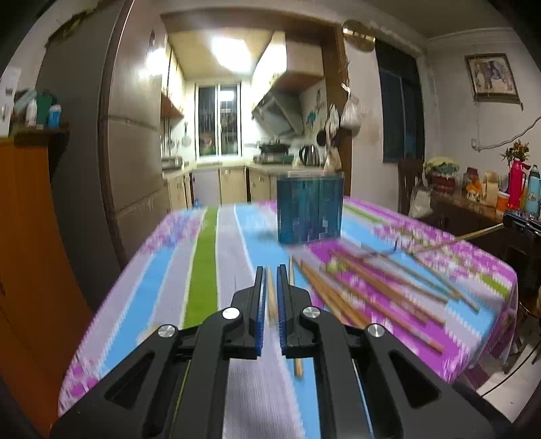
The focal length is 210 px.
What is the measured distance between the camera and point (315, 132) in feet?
6.20

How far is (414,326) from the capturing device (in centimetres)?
18.7

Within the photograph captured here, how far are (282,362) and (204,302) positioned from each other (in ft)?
0.46

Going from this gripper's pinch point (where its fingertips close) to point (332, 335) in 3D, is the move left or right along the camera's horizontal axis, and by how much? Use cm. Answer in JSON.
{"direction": "right", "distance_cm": 2.0}

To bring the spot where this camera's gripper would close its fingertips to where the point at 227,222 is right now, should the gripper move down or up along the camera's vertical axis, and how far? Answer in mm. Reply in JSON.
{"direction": "up", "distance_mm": 39}

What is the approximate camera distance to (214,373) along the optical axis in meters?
0.04

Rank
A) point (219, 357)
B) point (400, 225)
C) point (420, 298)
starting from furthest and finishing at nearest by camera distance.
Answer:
1. point (400, 225)
2. point (420, 298)
3. point (219, 357)

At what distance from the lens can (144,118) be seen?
2.435 feet

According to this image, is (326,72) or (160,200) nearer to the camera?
(160,200)

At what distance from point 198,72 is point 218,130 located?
43.17 inches

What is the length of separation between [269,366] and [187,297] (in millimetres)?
162

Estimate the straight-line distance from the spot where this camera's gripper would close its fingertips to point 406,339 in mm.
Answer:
188

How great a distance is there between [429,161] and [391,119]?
24.71 inches

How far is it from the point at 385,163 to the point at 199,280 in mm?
1770

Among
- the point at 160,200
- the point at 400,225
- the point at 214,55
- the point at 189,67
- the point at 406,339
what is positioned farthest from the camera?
the point at 189,67

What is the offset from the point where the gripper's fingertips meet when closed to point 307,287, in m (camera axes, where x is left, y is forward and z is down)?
(-0.054, 0.164, 0.060)

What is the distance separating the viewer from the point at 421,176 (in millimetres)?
1679

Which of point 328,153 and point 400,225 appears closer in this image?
point 400,225

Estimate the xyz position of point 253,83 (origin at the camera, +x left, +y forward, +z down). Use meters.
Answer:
(0.284, 2.710, -2.202)

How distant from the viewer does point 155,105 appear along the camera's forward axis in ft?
2.81

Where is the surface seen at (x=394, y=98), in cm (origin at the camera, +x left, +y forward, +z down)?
(-118.5, 146.8, -120.4)

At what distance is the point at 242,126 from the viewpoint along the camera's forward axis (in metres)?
3.24

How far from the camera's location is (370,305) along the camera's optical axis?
241mm

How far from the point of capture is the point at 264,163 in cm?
218.6

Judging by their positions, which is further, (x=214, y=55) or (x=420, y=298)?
(x=214, y=55)

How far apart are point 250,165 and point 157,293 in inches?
91.39

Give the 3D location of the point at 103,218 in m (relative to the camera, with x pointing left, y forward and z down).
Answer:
(0.600, 0.565, -0.017)
